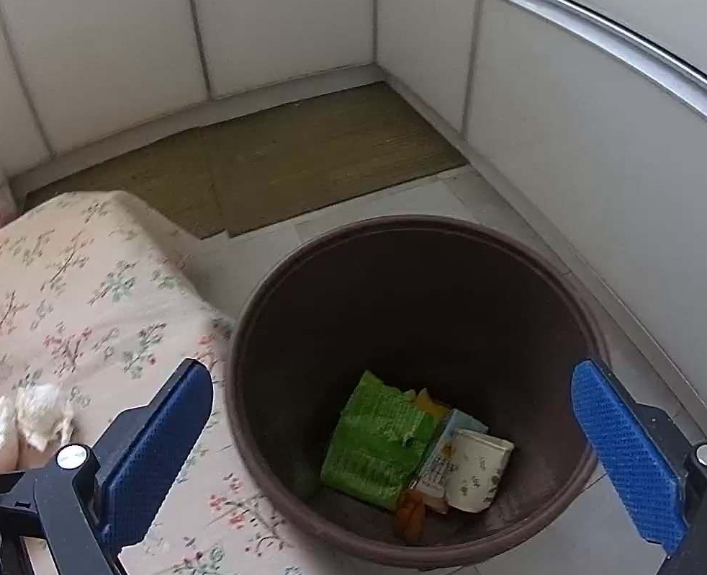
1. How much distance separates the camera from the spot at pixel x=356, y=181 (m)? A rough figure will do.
The camera is 0.84 meters from the spot at pixel x=356, y=181.
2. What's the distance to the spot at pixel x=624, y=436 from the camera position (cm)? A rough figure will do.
I'd say 8 centimeters.
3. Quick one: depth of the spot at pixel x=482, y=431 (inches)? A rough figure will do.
Somewhere near 19 inches.
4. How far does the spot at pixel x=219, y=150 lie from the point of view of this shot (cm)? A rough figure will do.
Somewhere near 94 centimeters.
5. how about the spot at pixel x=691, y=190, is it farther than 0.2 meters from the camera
Yes.
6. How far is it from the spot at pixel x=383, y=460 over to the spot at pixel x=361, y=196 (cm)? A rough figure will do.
Close to 50 centimeters.
